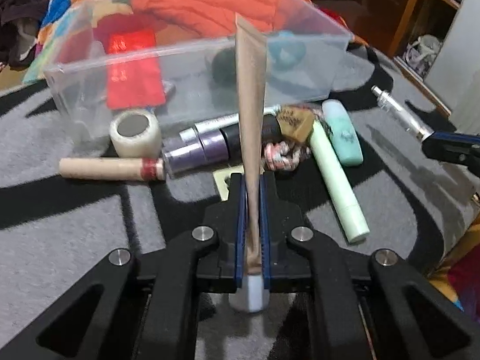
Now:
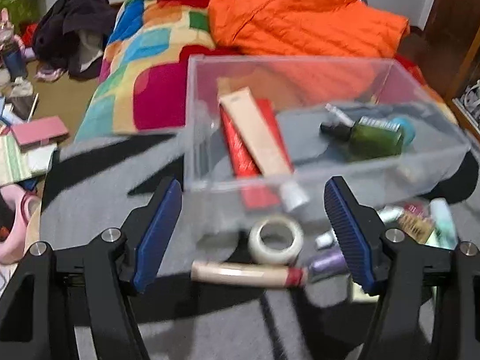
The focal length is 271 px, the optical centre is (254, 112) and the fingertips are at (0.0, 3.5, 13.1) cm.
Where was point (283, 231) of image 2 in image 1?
[142, 124]
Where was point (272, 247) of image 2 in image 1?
[127, 134]
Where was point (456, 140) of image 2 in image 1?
[333, 31]
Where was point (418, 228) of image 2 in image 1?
[296, 118]
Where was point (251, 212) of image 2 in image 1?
[117, 111]
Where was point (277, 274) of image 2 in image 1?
[133, 163]
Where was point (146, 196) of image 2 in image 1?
[38, 116]
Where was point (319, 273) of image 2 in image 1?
[178, 164]
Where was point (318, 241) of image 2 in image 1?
[182, 137]
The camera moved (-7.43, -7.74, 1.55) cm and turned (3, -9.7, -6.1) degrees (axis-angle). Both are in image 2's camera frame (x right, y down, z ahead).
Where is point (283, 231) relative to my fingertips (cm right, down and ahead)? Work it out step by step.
In image 1: (142, 124)
Lens distortion: too large to triangulate
Depth ~ 18.9 cm
Right of the camera ~ 2.2 cm
Down from the camera ~ 9.0 cm
From the fingertips = (right, down, depth) - fingertips = (2.2, 9.0, 18.9) - (0.0, 3.5, 13.1) = (2.2, 5.5, 5.8) cm
If I closed now, would that point be between the fingertips? no
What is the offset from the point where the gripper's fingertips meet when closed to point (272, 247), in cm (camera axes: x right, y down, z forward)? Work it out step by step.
In image 1: (127, 134)
Lens distortion: too large to triangulate
Depth ~ 19.7 cm
Right of the camera ~ 1.5 cm
Down from the camera ~ 10.7 cm
From the fingertips = (right, down, depth) - fingertips = (1.5, 10.7, 19.7) - (0.0, 3.5, 13.1) = (1.5, 7.2, 6.6) cm
If I closed now, would that point be between the fingertips? no
